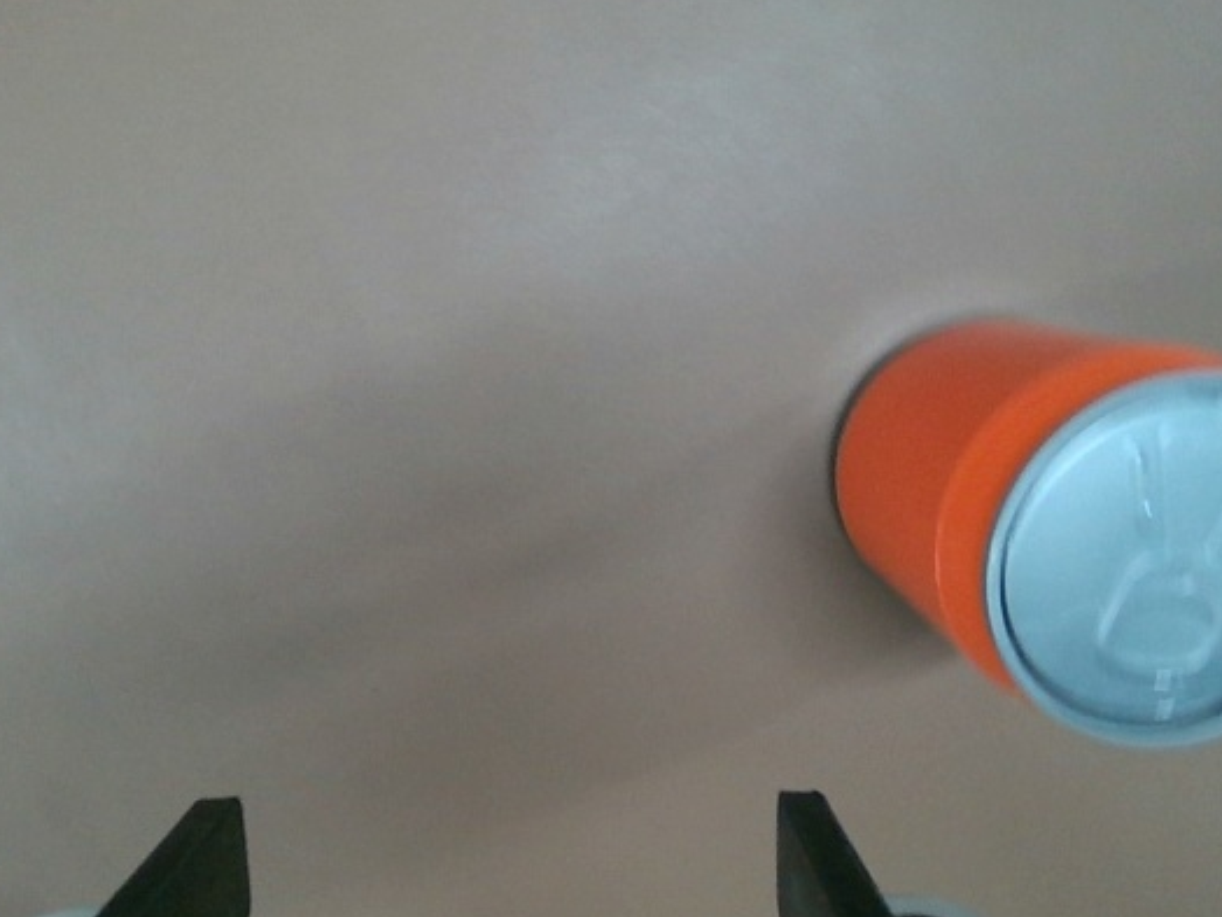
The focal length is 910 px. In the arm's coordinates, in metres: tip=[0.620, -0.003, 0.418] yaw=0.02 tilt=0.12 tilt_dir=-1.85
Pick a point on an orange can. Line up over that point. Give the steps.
Orange can: pixel (1092, 544)
Going straight down, the gripper lands at: (570, 424)
Gap right in the image ~ 0.226 m
Gap up in the image ~ -0.021 m
Image right, in the arm's axes = (cos(yaw), sin(yaw)) = (cos(0.02), sin(0.02)) = (1.000, 0.020)
Image up, in the arm's axes = (-sin(yaw), cos(yaw)) = (-0.020, 1.000)
Move = gap right * image right + gap up * image up = 0.226 * (1.000, 0.020) + (-0.021) * (-0.020, 1.000) = (0.226, -0.016) m
Target = tip + move = (0.620, -0.003) + (0.226, -0.016) = (0.846, -0.019) m
Length of the move = sqrt(0.226**2 + (-0.016)**2) = 0.227 m
Lined up before moving (within 0.02 m)? 0.227 >= 0.02, so no
